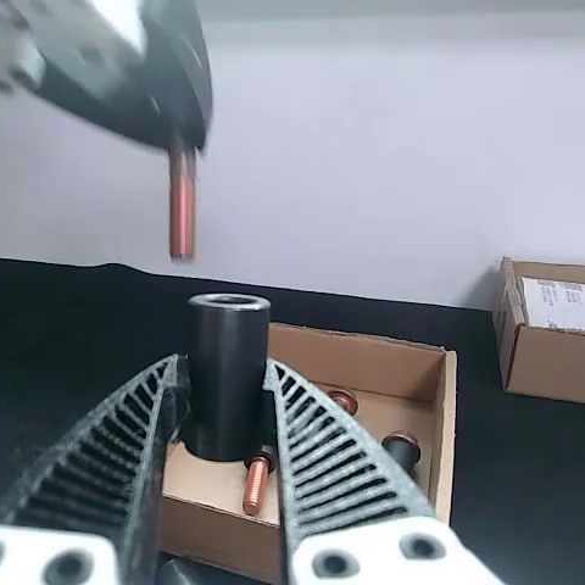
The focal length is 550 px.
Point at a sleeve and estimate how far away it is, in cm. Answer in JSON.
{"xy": [228, 365], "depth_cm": 12.1}
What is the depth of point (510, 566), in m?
0.248
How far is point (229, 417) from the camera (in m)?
0.122
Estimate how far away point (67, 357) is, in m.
0.411
